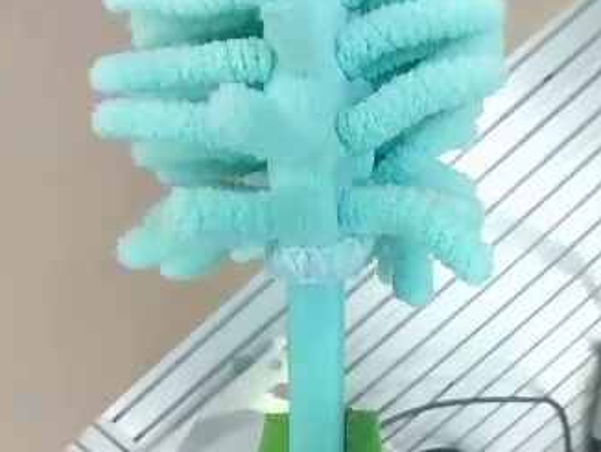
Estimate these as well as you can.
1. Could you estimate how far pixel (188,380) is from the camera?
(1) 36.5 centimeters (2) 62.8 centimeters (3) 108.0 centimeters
2
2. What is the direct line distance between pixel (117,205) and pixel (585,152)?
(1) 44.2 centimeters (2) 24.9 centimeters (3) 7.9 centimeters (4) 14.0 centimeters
1
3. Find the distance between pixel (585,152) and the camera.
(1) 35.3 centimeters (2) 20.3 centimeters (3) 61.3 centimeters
3
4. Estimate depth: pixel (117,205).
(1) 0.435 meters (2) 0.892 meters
1
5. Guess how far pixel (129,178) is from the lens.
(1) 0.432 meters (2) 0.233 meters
1
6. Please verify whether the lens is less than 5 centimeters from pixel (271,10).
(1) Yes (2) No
2
